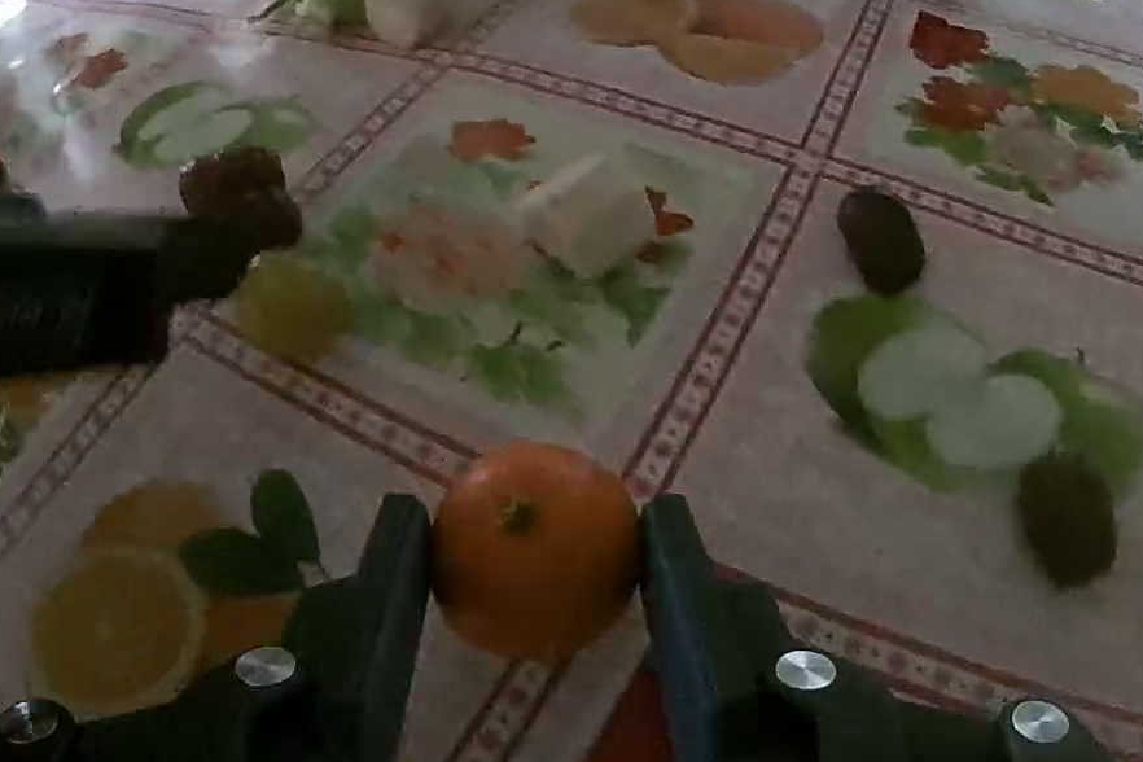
<question>If the image were rotated 180 degrees, which side of the white cube @ (590,223) would the yellow-green fruit @ (298,305) be on, left or right?</question>
<answer>Right</answer>
<question>If the white cube @ (590,223) is dragged toward the yellow-green fruit @ (298,305), which side of the white cube @ (590,223) leads, left or right?</question>
<answer>Left</answer>
